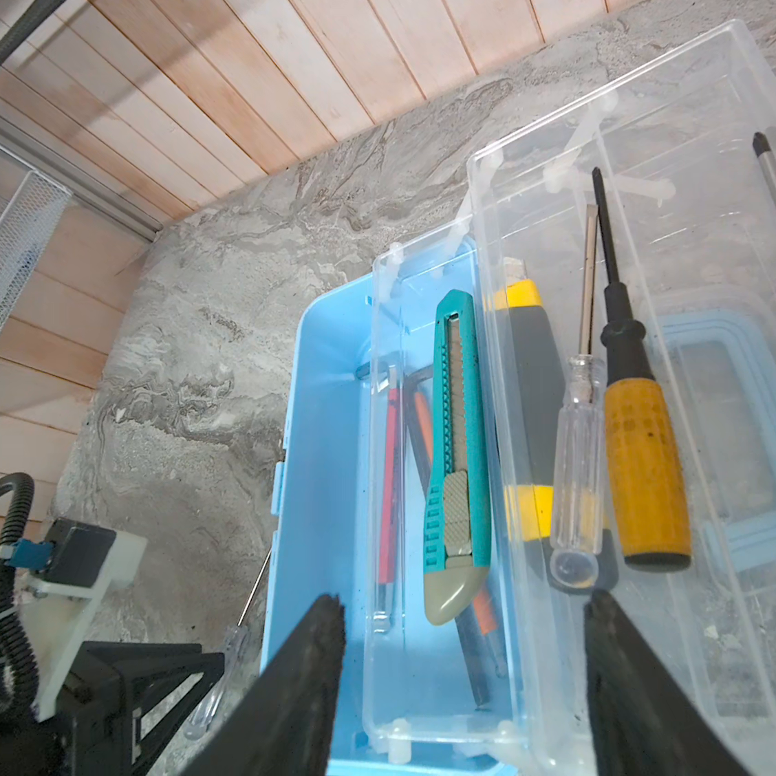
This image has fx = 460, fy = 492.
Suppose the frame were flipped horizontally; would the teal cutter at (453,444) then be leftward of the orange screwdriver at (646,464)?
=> No
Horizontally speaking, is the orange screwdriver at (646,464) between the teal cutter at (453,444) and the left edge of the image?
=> No
